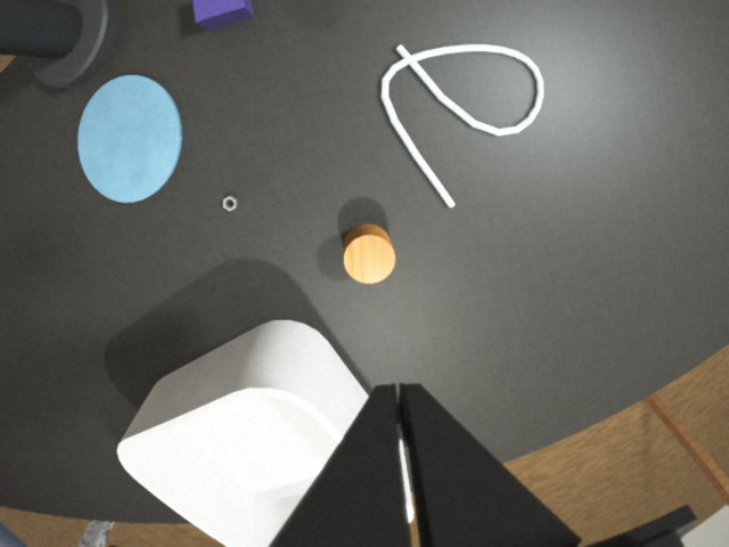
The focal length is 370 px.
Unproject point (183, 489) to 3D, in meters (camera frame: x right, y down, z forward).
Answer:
(-0.181, 0.216, 0.299)

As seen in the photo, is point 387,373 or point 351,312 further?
point 387,373

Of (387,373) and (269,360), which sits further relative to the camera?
(387,373)

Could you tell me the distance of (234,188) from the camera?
25.5 cm

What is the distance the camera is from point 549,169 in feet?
0.84

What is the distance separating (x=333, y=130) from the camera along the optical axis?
24.3 cm

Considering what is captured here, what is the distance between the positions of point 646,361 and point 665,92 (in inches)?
11.57

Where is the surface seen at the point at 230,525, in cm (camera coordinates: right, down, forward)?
(-14.6, 27.5, 32.2)

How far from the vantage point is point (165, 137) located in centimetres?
23.3

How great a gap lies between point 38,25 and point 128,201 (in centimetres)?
15.6

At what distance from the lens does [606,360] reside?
1.092 ft

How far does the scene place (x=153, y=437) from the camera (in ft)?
0.99

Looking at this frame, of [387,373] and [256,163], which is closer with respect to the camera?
[256,163]

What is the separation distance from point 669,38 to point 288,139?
0.35 meters

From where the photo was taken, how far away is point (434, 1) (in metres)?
0.21

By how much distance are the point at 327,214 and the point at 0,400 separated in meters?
0.57

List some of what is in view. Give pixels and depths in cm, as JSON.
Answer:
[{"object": "block", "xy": [221, 11], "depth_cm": 18.4}, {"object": "coaster", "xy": [130, 138], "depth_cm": 23.1}, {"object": "bin", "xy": [248, 439], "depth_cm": 34.7}, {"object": "nut", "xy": [226, 203], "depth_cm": 25.6}, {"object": "cylinder", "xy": [368, 254], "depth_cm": 24.8}]

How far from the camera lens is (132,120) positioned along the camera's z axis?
0.23 m
